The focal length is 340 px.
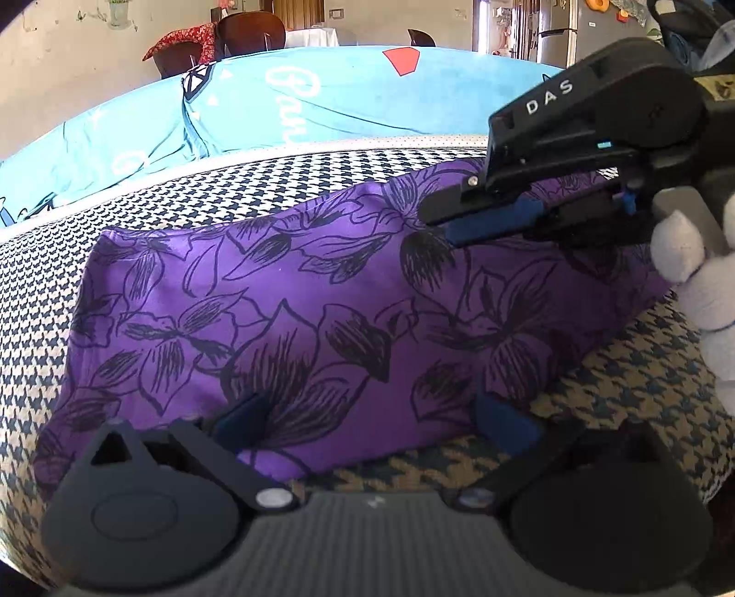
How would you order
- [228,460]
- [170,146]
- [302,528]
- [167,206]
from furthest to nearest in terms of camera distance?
[170,146] > [167,206] > [228,460] > [302,528]

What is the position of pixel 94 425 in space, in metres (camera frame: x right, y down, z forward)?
(-0.146, 0.057, 0.126)

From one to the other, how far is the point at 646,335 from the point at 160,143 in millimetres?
631

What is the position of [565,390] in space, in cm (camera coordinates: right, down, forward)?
(9.9, 3.8, 15.6)

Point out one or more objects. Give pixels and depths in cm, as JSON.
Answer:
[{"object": "houndstooth cover", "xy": [193, 198], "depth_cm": 35.0}, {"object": "purple cloth", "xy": [294, 317], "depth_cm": 19.3}]

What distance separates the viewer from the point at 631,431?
7.1 centimetres

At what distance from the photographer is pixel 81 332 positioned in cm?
15.9

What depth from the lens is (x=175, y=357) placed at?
0.173 meters

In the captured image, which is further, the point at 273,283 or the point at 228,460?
the point at 273,283

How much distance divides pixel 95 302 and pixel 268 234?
5.61 inches

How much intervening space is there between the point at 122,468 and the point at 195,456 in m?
0.019

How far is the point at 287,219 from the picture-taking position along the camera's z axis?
10.29 inches

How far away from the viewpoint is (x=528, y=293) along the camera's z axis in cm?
17.5

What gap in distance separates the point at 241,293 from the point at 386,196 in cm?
13.6

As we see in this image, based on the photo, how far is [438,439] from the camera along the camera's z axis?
13.9 centimetres

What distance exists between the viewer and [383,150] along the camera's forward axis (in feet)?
1.437

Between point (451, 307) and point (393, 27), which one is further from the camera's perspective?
point (393, 27)

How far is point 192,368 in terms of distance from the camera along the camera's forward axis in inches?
6.61
